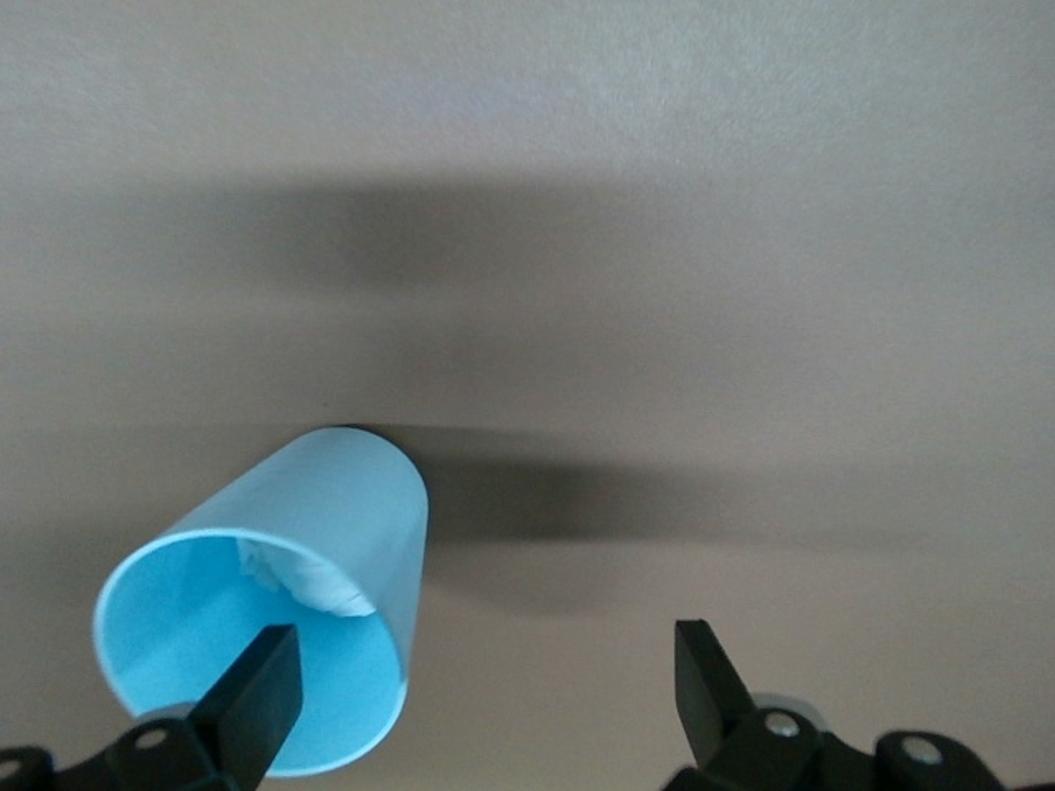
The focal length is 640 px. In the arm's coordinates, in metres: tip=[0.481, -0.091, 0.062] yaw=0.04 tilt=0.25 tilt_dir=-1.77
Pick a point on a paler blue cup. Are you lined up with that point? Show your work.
Paler blue cup: at (320, 528)
Where the gripper would land: (510, 494)
Error right in the picture ~ -0.043 m
Error up in the picture ~ 0.026 m (measured in the arm's xy plane; from this camera angle, the point appears below the landing spot)
Picture right, in the arm's axes = (cos(yaw), sin(yaw)) = (cos(0.04), sin(0.04)) = (0.999, 0.040)
Picture up, in the arm's axes = (-sin(yaw), cos(yaw)) = (-0.040, 0.999)
Move = error right * picture right + error up * picture up = -0.043 * (0.999, 0.040) + 0.026 * (-0.040, 0.999) = (-0.044, 0.024) m
Goal = tip + move = (0.481, -0.091) + (-0.044, 0.024) = (0.437, -0.067) m
Length of the move = sqrt((-0.044)**2 + 0.024**2) = 0.050 m
Lined up (within 0.02 m)? 0.050 >= 0.02, so no
